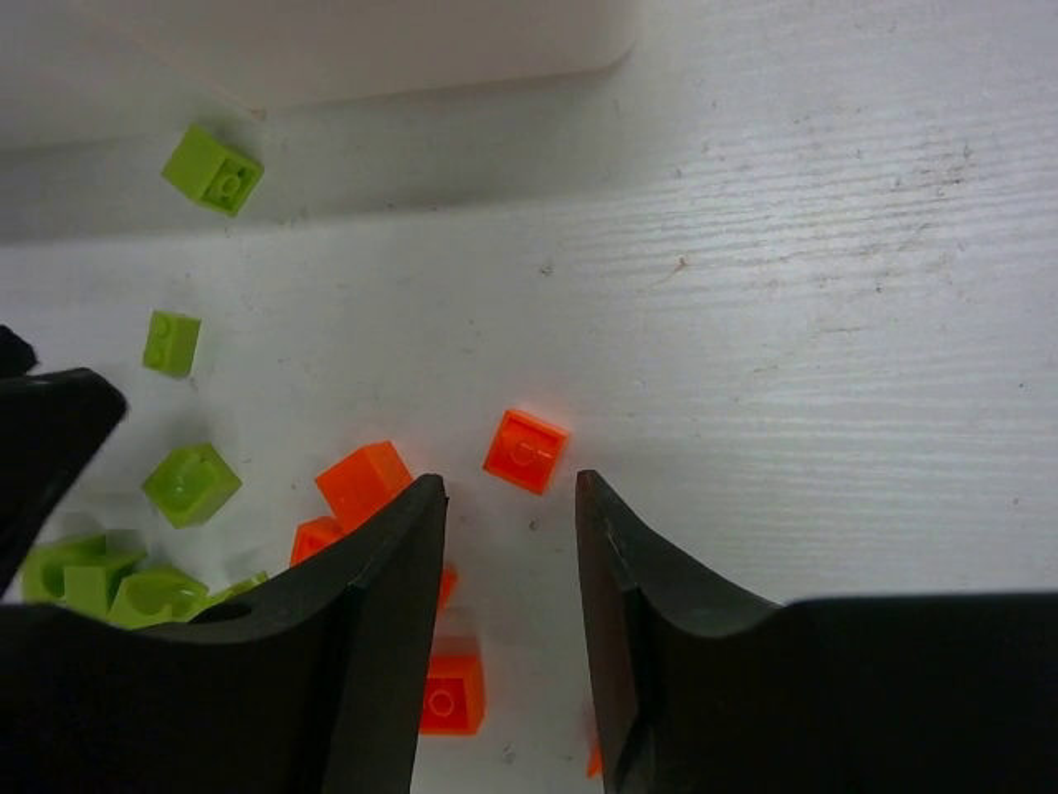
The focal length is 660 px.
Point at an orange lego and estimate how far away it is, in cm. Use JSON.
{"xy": [526, 447], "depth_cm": 15.5}
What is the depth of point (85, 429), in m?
0.134
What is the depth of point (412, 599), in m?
0.110
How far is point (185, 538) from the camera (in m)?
0.184
